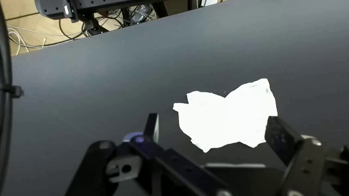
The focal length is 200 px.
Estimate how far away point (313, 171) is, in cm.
8.5
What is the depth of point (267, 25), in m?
0.47
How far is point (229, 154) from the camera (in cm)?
51.2
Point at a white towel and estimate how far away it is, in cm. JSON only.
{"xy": [229, 117], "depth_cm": 50.0}
